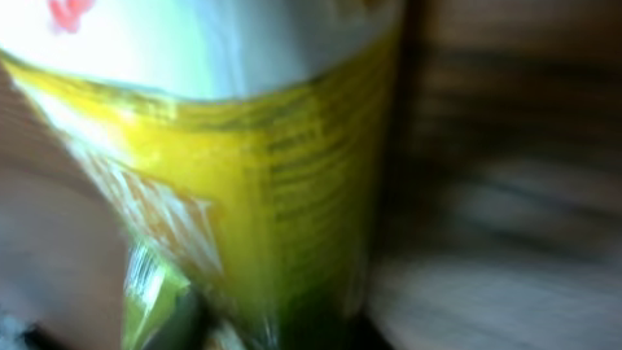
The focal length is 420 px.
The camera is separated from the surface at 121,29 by 0.06 m.
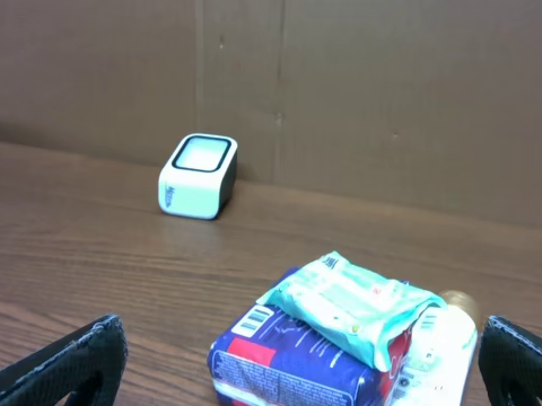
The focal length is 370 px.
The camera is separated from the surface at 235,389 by 0.25 m.
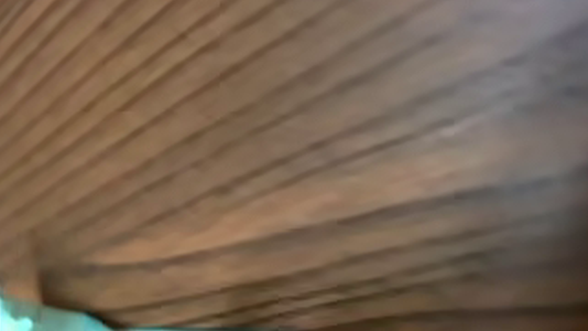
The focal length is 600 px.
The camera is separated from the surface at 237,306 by 0.14 m.
